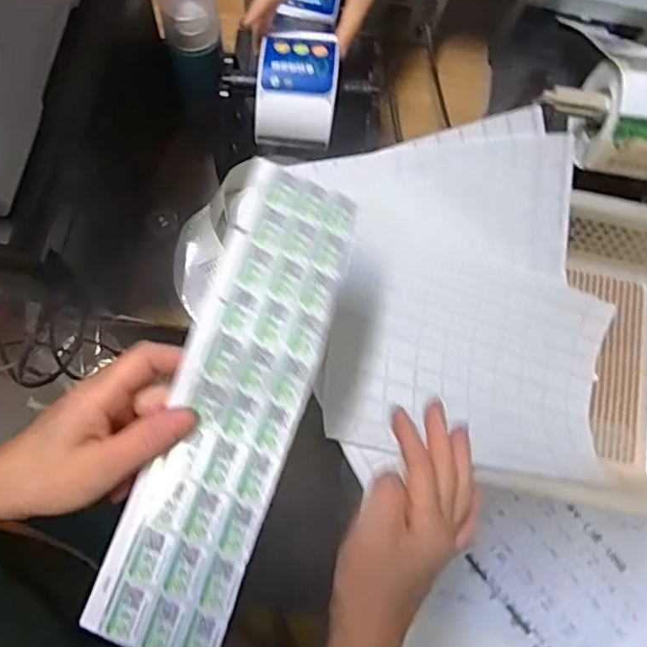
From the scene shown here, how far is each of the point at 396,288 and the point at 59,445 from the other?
0.317m

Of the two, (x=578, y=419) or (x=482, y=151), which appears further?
(x=578, y=419)

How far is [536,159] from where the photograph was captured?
1.729 ft

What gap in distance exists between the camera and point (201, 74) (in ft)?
1.909

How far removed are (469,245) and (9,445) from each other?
16.12 inches

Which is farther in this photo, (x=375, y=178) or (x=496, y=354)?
(x=496, y=354)

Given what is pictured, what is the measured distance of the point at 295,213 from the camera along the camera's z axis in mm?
366

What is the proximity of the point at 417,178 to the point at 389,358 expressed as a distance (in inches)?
6.34

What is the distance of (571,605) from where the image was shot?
0.863m

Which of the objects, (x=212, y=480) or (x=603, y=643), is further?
(x=603, y=643)

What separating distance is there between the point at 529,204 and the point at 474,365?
15.5 centimetres

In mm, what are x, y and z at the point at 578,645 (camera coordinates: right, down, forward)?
(320, 405, 852)

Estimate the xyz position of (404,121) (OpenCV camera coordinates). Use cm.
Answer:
(9.1, -23.0, 66.4)

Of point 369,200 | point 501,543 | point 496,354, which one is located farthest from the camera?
point 501,543

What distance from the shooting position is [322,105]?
47.6 cm

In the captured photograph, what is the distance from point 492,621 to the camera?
0.863 m

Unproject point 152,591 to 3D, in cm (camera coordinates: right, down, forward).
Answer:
(-9.1, 13.9, 32.4)

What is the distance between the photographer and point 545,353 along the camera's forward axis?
60.1cm

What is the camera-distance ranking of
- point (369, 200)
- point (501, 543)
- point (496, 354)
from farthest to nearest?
point (501, 543), point (496, 354), point (369, 200)

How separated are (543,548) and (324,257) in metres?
0.658

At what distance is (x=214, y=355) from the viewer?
0.338 meters

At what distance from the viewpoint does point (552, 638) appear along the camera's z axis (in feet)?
2.804

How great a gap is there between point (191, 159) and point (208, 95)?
0.085m
